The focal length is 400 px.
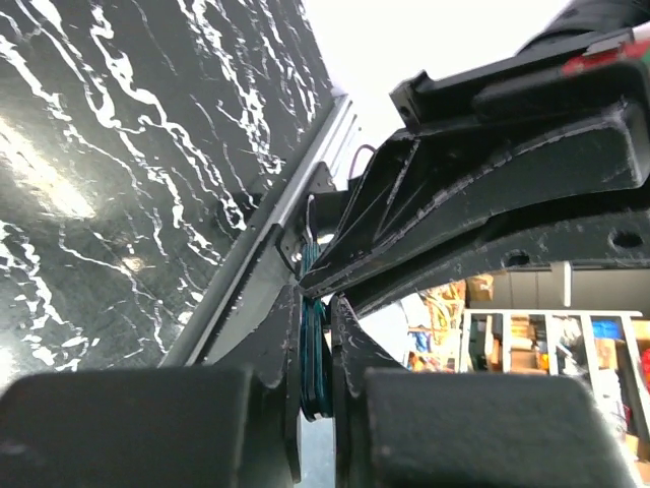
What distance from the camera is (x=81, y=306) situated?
29.0 cm

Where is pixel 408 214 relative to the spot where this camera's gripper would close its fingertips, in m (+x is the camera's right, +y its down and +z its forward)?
(0.033, -0.032, 0.003)

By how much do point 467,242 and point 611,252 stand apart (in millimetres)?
43

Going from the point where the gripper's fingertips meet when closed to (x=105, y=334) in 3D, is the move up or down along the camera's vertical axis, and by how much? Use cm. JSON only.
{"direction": "down", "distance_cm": 4.8}

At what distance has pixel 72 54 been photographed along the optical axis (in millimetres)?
293

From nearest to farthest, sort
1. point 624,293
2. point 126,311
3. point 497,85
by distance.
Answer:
point 497,85 → point 126,311 → point 624,293

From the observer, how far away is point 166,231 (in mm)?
363

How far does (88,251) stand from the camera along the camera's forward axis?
0.30 meters

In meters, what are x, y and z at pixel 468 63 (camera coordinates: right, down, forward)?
(0.245, -0.317, 0.676)

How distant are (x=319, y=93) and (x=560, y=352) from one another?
2892mm

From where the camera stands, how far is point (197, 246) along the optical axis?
15.65 inches

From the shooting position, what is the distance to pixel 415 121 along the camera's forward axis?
6.68 inches

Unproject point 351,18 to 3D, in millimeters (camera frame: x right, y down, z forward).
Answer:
(43, -391, 671)

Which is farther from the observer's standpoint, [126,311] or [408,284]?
[126,311]

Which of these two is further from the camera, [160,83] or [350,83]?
[350,83]

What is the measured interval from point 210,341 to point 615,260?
0.36 meters

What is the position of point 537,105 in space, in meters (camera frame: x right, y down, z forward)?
(0.063, -0.042, 0.117)

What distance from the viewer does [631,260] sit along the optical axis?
0.397ft

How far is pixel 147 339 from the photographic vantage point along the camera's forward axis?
339 mm

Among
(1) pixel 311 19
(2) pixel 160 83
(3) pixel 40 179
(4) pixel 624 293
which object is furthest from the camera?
(4) pixel 624 293

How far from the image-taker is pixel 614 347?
2681mm

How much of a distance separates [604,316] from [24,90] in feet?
11.19

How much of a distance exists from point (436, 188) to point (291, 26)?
0.54 metres

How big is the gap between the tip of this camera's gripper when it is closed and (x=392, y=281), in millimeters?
28

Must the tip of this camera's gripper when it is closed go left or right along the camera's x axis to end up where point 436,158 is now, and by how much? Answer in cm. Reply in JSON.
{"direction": "right", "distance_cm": 4.5}

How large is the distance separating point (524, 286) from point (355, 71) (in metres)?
2.95

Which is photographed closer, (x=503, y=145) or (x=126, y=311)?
(x=503, y=145)
